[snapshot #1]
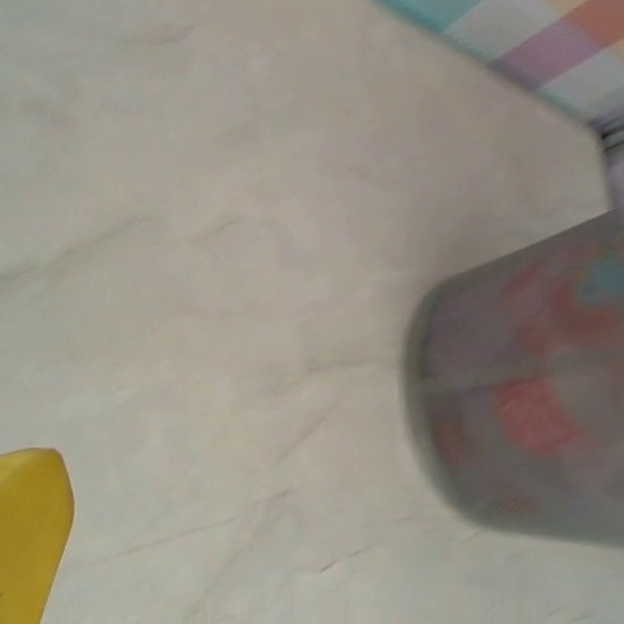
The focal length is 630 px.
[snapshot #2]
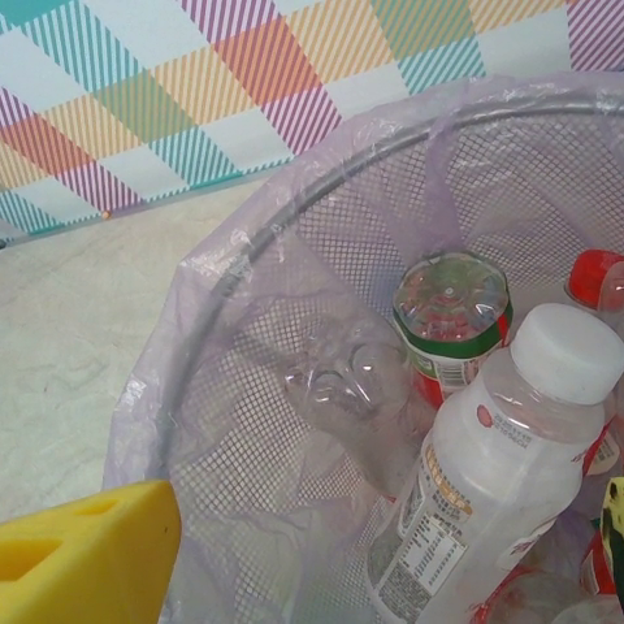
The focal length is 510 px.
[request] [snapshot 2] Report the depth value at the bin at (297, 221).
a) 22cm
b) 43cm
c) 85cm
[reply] a) 22cm
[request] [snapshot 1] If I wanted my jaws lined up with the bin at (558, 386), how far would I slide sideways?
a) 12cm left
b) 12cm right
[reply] b) 12cm right
